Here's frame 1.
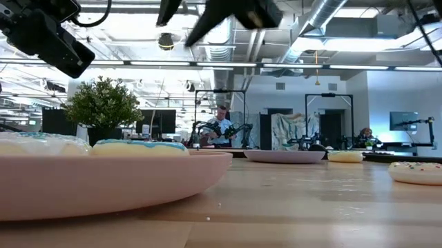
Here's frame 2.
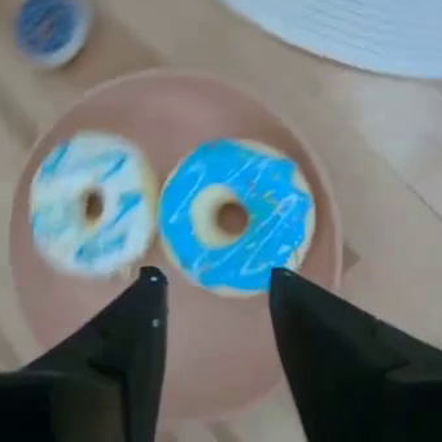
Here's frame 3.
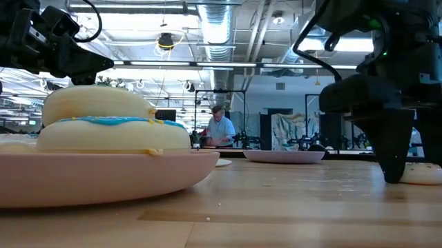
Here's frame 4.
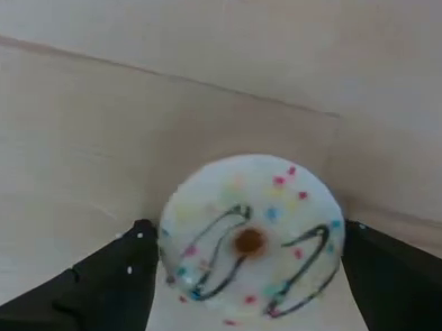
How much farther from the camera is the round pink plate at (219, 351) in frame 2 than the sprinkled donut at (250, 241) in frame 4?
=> 6in.
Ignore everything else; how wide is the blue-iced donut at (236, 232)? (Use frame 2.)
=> 3in.
